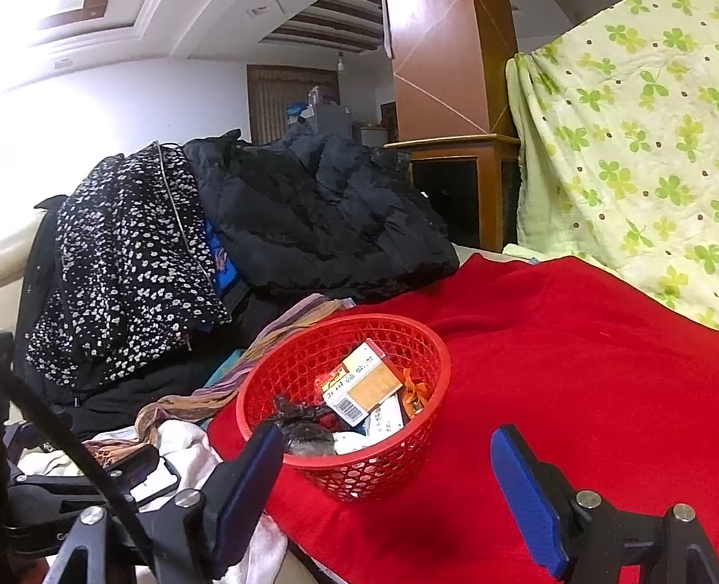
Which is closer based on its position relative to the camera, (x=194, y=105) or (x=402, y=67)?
(x=402, y=67)

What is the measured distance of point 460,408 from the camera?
47.0 cm

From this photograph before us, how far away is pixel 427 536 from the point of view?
296mm

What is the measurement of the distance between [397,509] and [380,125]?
5819 mm

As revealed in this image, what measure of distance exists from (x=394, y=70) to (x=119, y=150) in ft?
11.099

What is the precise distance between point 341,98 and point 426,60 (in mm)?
4431

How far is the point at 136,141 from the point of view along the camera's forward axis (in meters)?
3.151

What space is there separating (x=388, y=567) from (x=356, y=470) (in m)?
0.111

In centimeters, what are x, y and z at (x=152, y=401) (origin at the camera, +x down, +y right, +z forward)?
(17.8, -36.1, 52.7)

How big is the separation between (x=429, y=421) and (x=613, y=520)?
254mm

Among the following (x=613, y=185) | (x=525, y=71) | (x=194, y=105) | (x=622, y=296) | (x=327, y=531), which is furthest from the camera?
(x=194, y=105)

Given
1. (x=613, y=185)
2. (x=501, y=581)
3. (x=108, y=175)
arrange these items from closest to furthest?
(x=501, y=581), (x=108, y=175), (x=613, y=185)

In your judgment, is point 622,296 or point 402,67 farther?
point 402,67

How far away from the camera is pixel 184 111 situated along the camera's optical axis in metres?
3.468

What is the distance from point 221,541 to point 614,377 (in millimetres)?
605

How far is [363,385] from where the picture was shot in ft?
1.188

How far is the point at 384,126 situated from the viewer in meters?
5.256

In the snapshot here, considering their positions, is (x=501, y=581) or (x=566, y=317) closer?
(x=501, y=581)

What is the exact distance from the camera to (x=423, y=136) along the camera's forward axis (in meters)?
1.176

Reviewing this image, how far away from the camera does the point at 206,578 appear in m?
0.057

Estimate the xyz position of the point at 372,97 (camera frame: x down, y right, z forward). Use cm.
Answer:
(-322.7, 16.5, 530.6)

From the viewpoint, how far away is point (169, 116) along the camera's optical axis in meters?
3.359

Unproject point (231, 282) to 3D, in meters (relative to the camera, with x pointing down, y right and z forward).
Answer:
(-0.020, -0.236, 0.636)
